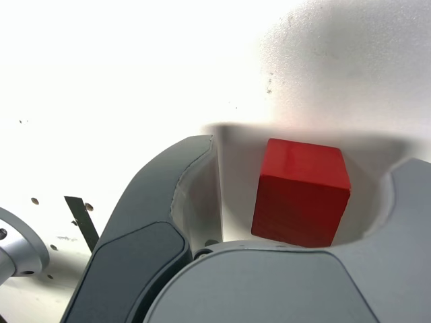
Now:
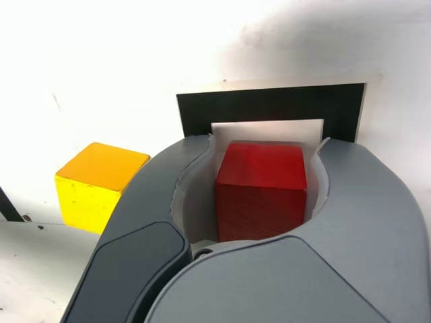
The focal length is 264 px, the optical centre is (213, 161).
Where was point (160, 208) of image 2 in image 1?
on the gripper
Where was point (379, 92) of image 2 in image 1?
out of view
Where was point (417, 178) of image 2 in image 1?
out of view
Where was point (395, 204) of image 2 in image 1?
out of view
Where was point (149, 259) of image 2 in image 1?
on the gripper
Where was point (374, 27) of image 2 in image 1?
out of view
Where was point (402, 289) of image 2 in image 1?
out of view
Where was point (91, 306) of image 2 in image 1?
on the gripper
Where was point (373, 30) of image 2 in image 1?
out of view
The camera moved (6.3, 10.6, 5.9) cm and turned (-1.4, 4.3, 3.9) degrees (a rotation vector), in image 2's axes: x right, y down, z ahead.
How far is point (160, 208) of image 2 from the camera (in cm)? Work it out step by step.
Match in image 1: it moves with the camera, so can't triangulate
Depth by eye ≈ 8.0 cm
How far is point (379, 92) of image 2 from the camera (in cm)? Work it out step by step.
Match in image 1: out of view, so can't triangulate
Depth by eye ≈ 12.8 cm
